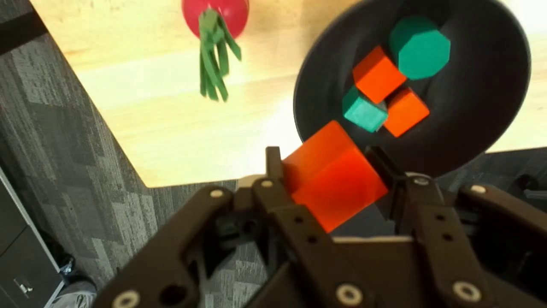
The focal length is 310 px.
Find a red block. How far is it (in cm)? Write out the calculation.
Location: (342, 191)
Opposite edges: (303, 144), (355, 214)
Span in the image = √((355 - 303)² + (214 - 144)²) = 87 px
True span ≈ 4.3 cm
Distance from the camera = focal length · true span / span in the image = 310 · 4.3 / 87 = 15.3 cm
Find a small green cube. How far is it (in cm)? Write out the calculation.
Location: (365, 113)
Opposite edges: (343, 98), (384, 122)
Span in the image = √((384 - 343)² + (122 - 98)²) = 48 px
True span ≈ 4.3 cm
Distance from the camera = focal length · true span / span in the image = 310 · 4.3 / 48 = 27.8 cm
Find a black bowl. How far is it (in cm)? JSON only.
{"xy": [478, 98], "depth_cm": 26.3}
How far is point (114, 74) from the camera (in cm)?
32.3
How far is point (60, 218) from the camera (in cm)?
197.9
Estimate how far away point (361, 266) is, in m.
0.084
